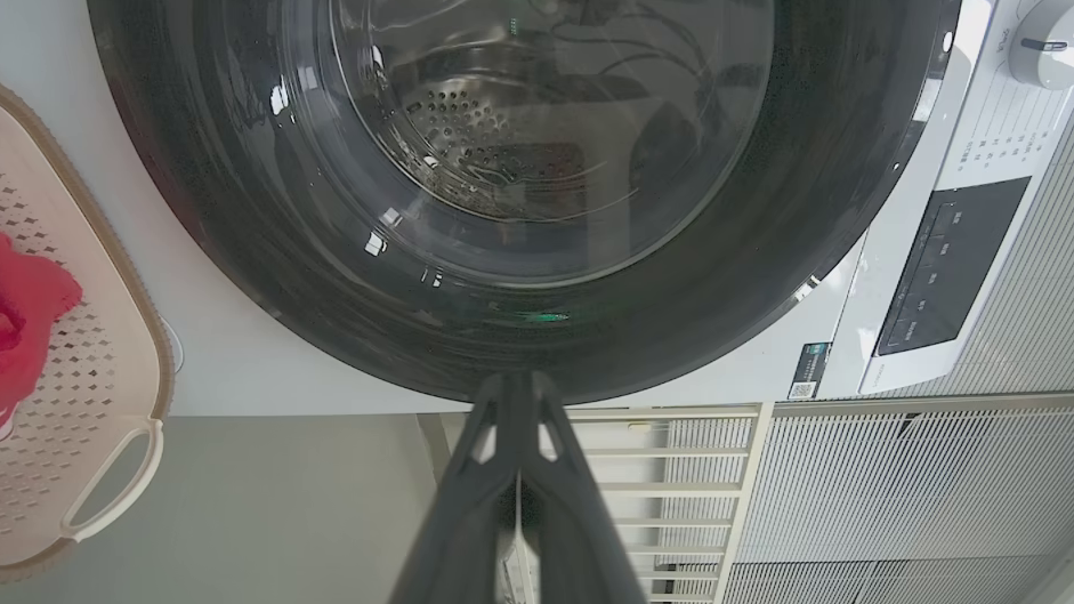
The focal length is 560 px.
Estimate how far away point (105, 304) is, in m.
0.46
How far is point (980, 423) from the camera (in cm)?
166.3
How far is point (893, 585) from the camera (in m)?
2.16
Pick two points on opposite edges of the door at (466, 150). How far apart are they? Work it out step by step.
Actual span ≈ 49.6 cm
Endpoints: (138, 150), (910, 150)
Span in the image = 910 − 138 = 772 px
